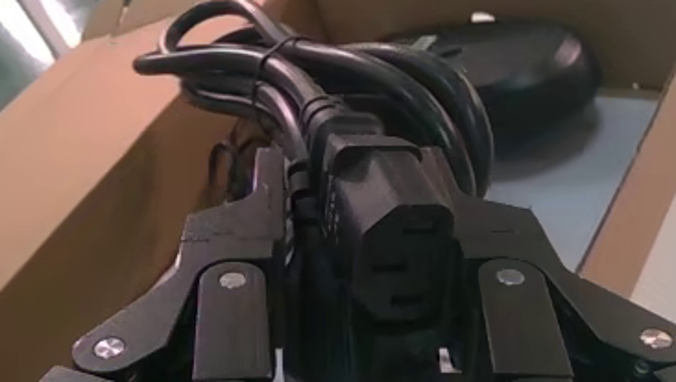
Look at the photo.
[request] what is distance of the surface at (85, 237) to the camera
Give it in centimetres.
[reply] 30.9 centimetres or so.
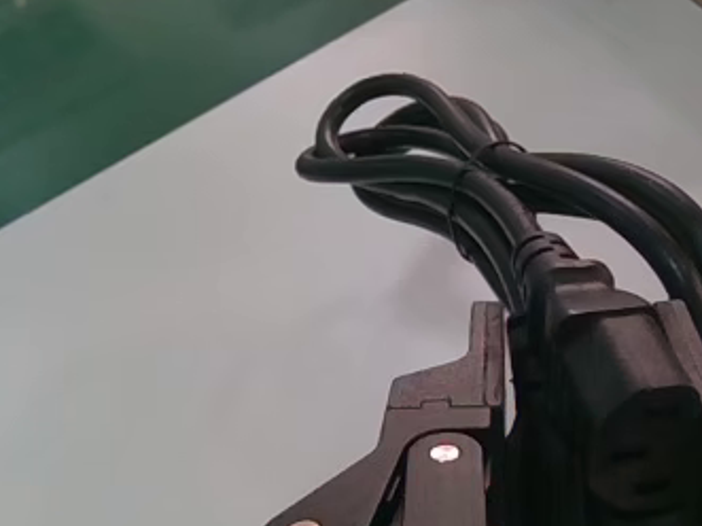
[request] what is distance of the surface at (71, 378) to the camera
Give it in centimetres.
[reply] 38.4 centimetres or so.
